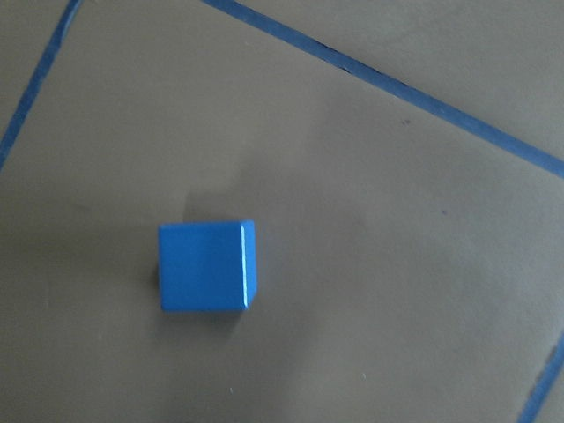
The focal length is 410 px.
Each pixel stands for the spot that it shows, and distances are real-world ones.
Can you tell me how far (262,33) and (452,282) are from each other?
21.0cm

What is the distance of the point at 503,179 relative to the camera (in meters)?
0.268

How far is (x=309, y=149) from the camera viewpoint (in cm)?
27.5

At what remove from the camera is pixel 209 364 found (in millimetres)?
279

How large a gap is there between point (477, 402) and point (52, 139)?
13.38 inches

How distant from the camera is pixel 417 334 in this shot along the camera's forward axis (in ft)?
0.890

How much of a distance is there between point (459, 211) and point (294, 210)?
10.9cm

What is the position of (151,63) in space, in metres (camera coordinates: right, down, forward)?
(-0.091, -0.102, 0.281)

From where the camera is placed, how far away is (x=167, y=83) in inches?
11.03

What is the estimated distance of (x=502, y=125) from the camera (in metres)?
0.268

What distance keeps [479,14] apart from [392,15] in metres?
0.057

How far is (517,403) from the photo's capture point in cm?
26.8

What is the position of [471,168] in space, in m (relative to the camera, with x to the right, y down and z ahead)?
(0.125, -0.027, 0.269)

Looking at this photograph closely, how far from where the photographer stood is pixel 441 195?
270mm

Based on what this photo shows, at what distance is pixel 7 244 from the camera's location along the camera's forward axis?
0.941 feet

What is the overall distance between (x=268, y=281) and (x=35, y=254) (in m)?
0.165

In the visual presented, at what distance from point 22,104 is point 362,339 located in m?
0.287

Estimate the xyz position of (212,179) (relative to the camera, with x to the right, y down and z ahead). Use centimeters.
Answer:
(-4.8, -2.1, 27.8)
